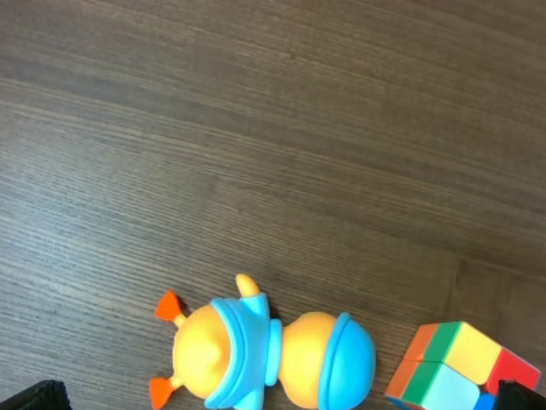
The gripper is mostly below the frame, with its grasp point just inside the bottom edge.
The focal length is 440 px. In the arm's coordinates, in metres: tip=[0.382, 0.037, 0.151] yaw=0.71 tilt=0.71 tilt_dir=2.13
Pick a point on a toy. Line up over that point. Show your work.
Toy: at (237, 353)
Where the gripper would land: (246, 376)
Offset right in the picture ≈ -0.005 m
Offset up in the picture ≈ 0.011 m
Picture right, in the arm's axes = (cos(yaw), sin(yaw)) = (cos(0.71), sin(0.71)) = (0.758, 0.652)
Picture up, in the arm's axes = (-sin(yaw), cos(yaw)) = (-0.652, 0.758)
Move = offset right · picture right + offset up · picture up = -0.005 · (0.758, 0.652) + 0.011 · (-0.652, 0.758) = (-0.011, 0.005) m
Target = tip + move = (0.382, 0.037) + (-0.011, 0.005) = (0.371, 0.042) m
Distance to move = √((-0.011)² + 0.005²) = 0.012 m
Lined up to begin with (within 0.02 m)? 0.012 < 0.02, so yes
